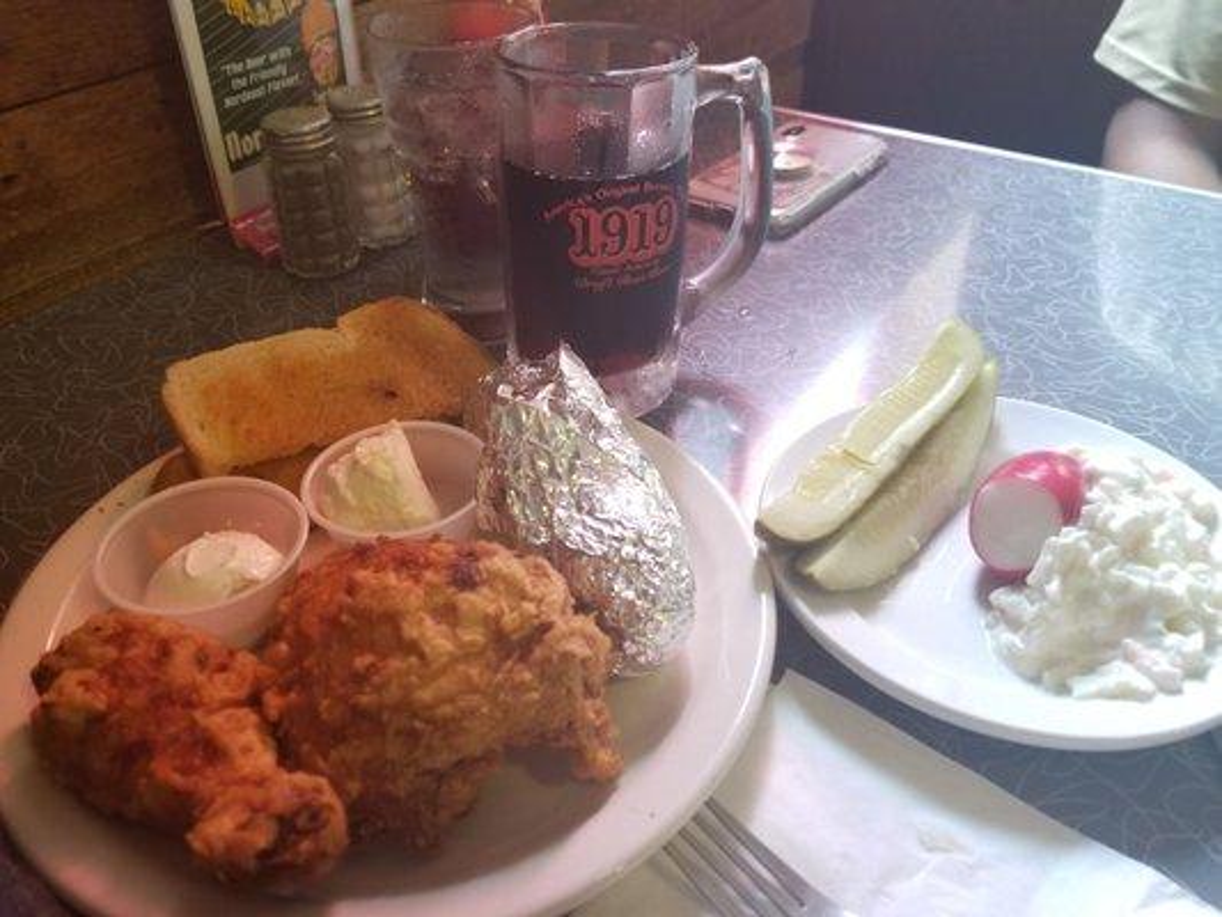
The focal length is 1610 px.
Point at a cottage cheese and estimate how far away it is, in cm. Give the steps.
Location: (1119, 588)
Opposite edges: (1048, 688), (1191, 484)
Size in pixels = √((1191 - 1048)² + (688 - 484)²) = 249 px
Physical size ≈ 7.9 cm
Depth = focal length · physical size / size in pixels = 1610 · 7.9 / 249 = 51.1 cm
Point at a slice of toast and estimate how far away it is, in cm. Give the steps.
Location: (322, 383)
Opposite edges: (173, 420), (480, 347)
Size in pixels = √((480 - 173)² + (420 - 347)²) = 316 px
Physical size ≈ 12.1 cm
Depth = focal length · physical size / size in pixels = 1610 · 12.1 / 316 = 61.6 cm
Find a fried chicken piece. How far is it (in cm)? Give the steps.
Location: (434, 677)
Opposite edges: (264, 695), (608, 668)
Size in pixels = √((608 - 264)² + (695 - 668)²) = 345 px
Physical size ≈ 9.9 cm
Depth = focal length · physical size / size in pixels = 1610 · 9.9 / 345 = 46.2 cm
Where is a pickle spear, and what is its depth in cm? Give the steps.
Location: (876, 441)
Opposite edges: (780, 537), (977, 335)
Size in pixels = √((977 - 780)² + (537 - 335)²) = 282 px
Physical size ≈ 10.1 cm
Depth = focal length · physical size / size in pixels = 1610 · 10.1 / 282 = 57.7 cm
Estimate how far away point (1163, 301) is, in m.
0.747
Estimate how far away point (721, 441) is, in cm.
64.5
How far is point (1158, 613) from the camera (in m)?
0.507
